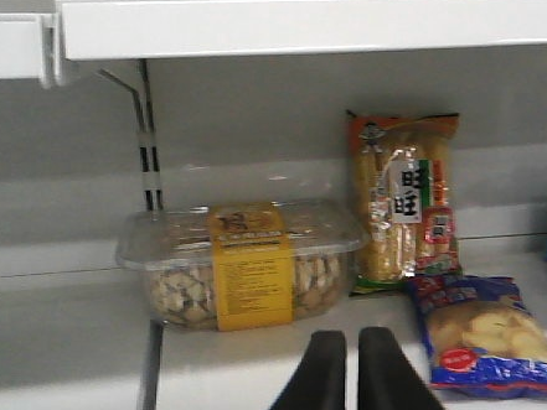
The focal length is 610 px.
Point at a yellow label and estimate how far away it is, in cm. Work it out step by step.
Position in the image: (253, 254)
Edges: (214, 269), (291, 262)
Span in pixels = sqrt((291 - 214)**2 + (269 - 262)**2) = 77 px
Actual span ~ 7.2 cm
Distance from the camera = focal length * actual span / span in pixels = 610 * 7.2 / 77 = 57.0 cm
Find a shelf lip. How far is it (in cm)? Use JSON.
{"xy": [168, 25], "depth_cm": 31.0}
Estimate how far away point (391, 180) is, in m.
0.682
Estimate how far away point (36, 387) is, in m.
0.524
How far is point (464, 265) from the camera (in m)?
0.757
